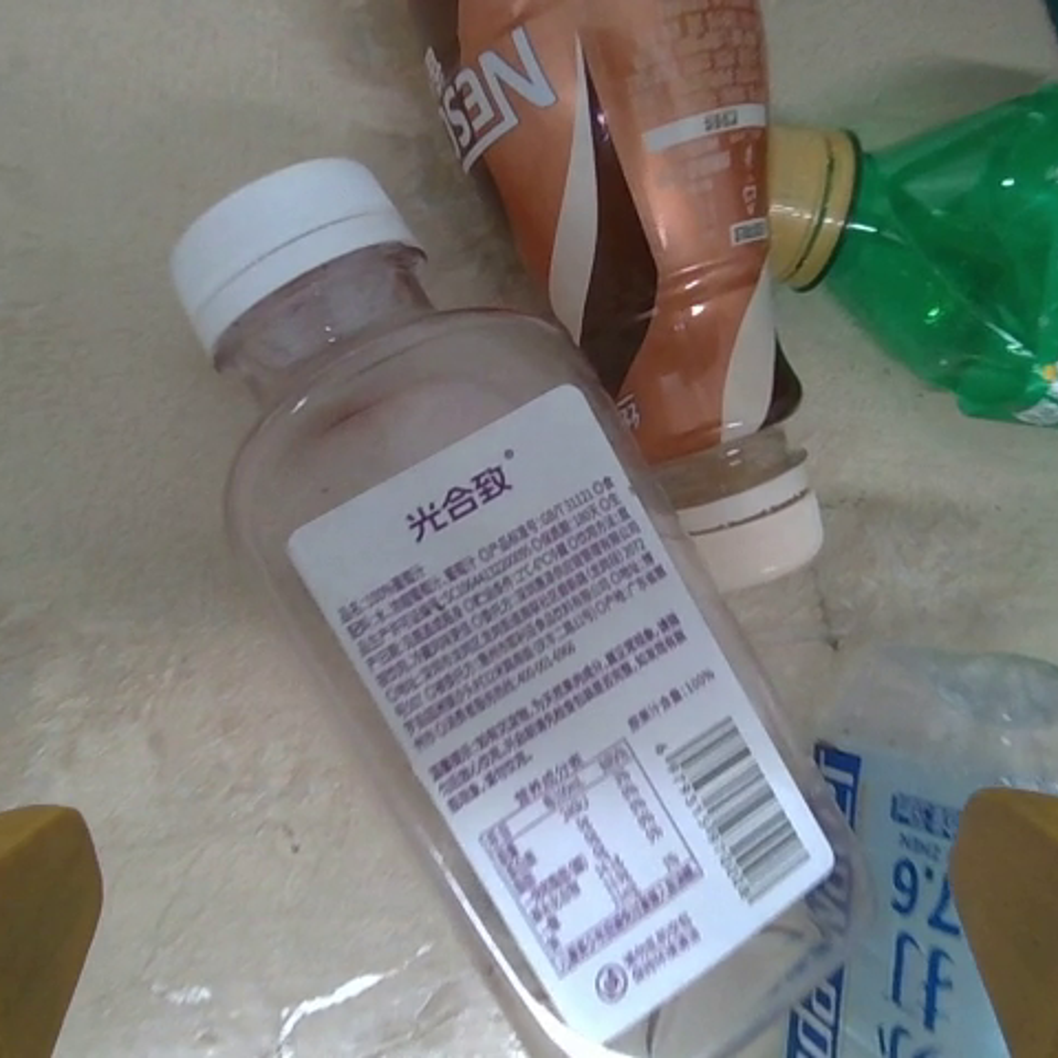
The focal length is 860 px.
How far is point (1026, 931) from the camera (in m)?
0.078
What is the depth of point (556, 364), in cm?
13.7
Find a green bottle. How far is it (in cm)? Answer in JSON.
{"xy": [1026, 252], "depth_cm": 16.7}
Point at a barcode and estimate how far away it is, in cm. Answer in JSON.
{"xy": [721, 776], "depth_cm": 13.9}
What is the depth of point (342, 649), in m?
0.128
